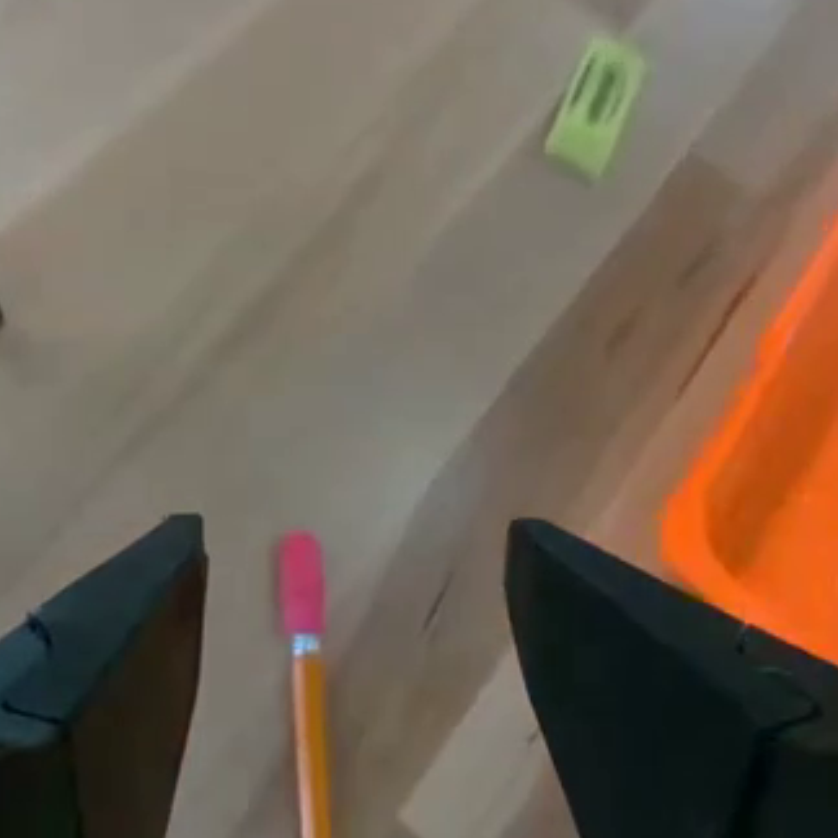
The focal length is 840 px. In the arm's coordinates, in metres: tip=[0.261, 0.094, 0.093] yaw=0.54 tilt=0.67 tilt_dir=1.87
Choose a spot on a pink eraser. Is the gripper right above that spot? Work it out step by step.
Pink eraser: at (301, 583)
Spot straight below the gripper: (261, 616)
Gap right in the image ≈ 0.010 m
Gap up in the image ≈ 0.008 m
Image right, in the arm's axes = (cos(yaw), sin(yaw)) = (cos(0.54), sin(0.54)) = (0.858, 0.514)
Image up, in the arm's axes = (-sin(yaw), cos(yaw)) = (-0.514, 0.858)
Move = gap right * image right + gap up * image up = 0.010 * (0.858, 0.514) + 0.008 * (-0.514, 0.858) = (0.004, 0.012) m
Goal = tip + move = (0.261, 0.094) + (0.004, 0.012) = (0.265, 0.106) m
Length of the move = sqrt(0.004^2 + 0.012^2) = 0.013 m
Lined up (within 0.02 m)? 0.013 < 0.02, so yes
